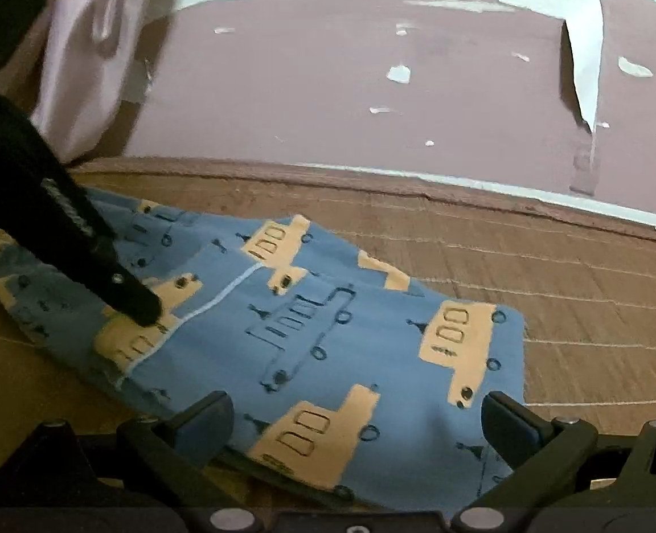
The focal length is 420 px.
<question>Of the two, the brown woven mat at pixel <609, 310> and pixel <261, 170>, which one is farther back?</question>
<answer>Pixel <261, 170>.</answer>
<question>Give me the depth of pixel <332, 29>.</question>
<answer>44.1 centimeters.</answer>
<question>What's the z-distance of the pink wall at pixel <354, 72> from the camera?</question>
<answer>46.7 centimeters.</answer>
